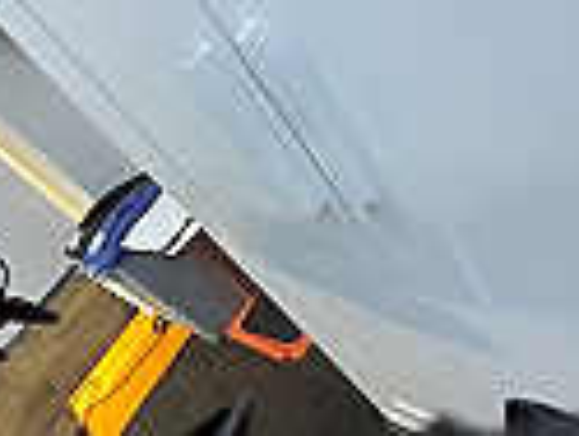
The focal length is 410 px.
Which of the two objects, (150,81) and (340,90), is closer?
(340,90)

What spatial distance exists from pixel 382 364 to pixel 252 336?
89.9 cm

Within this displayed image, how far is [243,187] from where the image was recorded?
1.794ft

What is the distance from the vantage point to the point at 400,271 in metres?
0.48

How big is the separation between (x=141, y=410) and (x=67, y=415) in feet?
1.81

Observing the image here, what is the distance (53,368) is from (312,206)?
8.523 feet

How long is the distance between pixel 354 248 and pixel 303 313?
37.5cm

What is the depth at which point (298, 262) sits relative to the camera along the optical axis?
2.124 feet

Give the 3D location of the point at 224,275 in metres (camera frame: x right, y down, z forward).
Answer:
(-0.272, 0.246, 1.733)

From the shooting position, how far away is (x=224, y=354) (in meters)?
1.68

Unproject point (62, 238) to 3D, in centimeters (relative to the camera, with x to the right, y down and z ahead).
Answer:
(-114.3, 10.6, 210.8)

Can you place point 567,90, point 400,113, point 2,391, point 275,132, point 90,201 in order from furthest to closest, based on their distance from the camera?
point 2,391
point 90,201
point 275,132
point 400,113
point 567,90

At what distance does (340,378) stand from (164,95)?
1.09 m

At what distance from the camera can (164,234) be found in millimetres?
1313

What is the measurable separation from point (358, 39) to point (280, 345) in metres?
1.38

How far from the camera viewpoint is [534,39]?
0.657 feet

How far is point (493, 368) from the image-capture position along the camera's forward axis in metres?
0.55

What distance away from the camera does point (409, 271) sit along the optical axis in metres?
0.47

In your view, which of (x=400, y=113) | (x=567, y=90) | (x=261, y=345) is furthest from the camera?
(x=261, y=345)

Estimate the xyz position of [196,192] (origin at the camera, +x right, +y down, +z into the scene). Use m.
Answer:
(-0.146, -0.040, 0.652)

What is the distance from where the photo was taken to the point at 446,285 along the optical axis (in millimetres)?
445

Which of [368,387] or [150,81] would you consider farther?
[368,387]

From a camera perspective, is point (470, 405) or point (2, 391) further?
point (2, 391)
